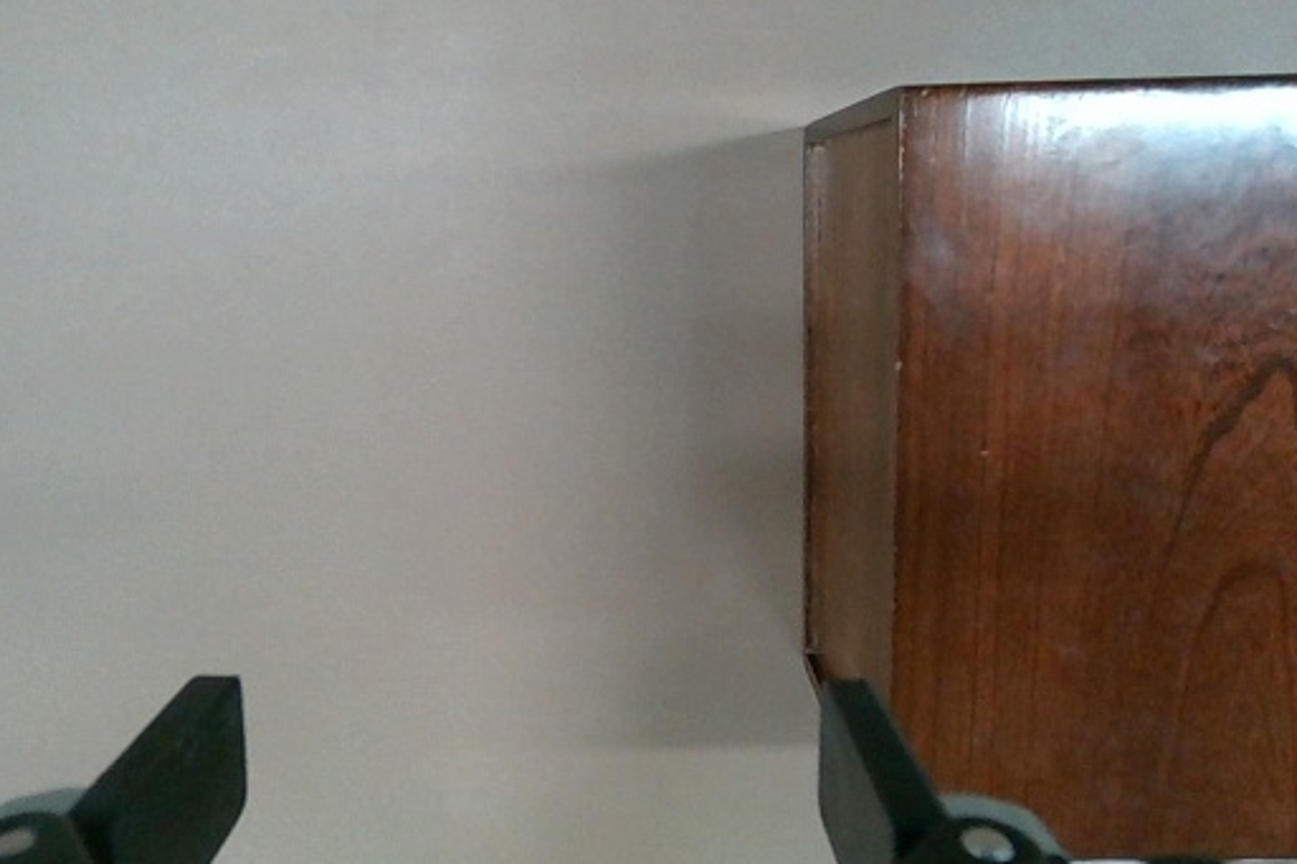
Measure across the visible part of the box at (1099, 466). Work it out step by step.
Actual size ≈ 33.6 cm
Endpoints: (1099, 82), (1099, 852)
Size in pixels = 852 - 82 = 770 px
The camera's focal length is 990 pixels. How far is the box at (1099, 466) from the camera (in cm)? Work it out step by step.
Depth = focal length · actual size / size in pixels = 990 · 33.6 / 770 = 43.2 cm
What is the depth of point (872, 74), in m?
0.593
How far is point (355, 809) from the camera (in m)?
0.678
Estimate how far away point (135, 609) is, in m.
0.659
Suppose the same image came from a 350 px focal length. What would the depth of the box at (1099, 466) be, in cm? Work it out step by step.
Depth = focal length · actual size / size in pixels = 350 · 33.6 / 770 = 15.3 cm
